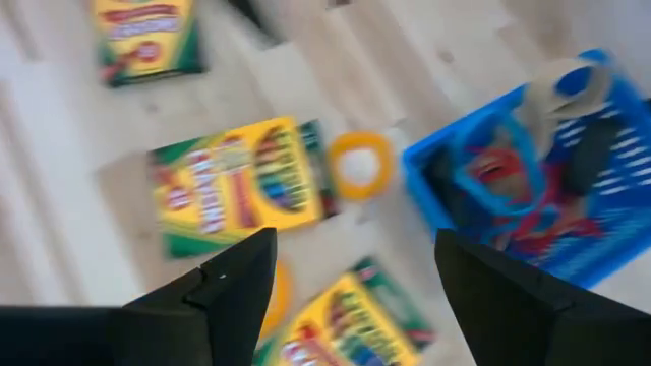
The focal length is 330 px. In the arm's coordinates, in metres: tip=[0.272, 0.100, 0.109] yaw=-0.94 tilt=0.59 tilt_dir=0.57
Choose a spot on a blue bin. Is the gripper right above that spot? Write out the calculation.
Blue bin: at (582, 258)
Spot straight below the gripper: (334, 251)
Offset right in the image ~ 0.145 m
Offset up in the image ~ -0.006 m
Image right, in the arm's axes = (cos(yaw), sin(yaw)) = (cos(-0.94), sin(-0.94)) = (0.590, -0.808)
Image up, in the arm's axes = (-sin(yaw), cos(yaw)) = (0.808, 0.590)
Move = offset right * image right + offset up * image up = 0.145 * (0.590, -0.808) + (-0.006) * (0.808, 0.590) = (0.081, -0.121) m
Goal = tip + move = (0.272, 0.100) + (0.081, -0.121) = (0.353, -0.021) m
Length of the move = sqrt(0.081**2 + (-0.121)**2) = 0.146 m
Lined up (within 0.02 m)? 0.146 >= 0.02, so no
